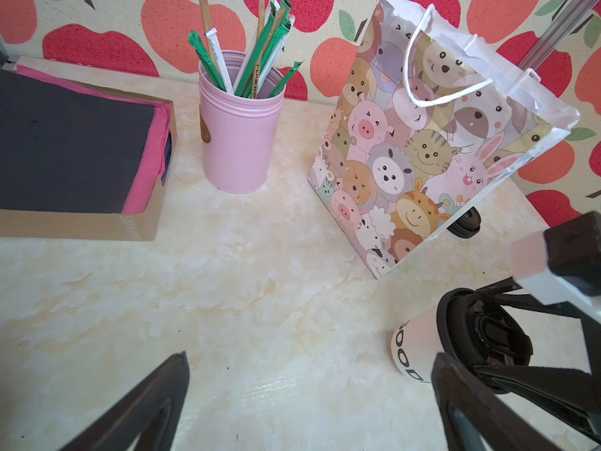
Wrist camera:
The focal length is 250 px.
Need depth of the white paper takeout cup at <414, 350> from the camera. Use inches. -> About 10.9 in from the camera.
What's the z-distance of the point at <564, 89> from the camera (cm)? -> Somewhere near 63.5 cm.
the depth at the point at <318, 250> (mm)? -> Maybe 398 mm.
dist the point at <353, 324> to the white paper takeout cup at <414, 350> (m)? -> My estimate is 0.089 m.
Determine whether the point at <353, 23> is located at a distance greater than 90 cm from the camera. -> No
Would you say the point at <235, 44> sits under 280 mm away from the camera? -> No
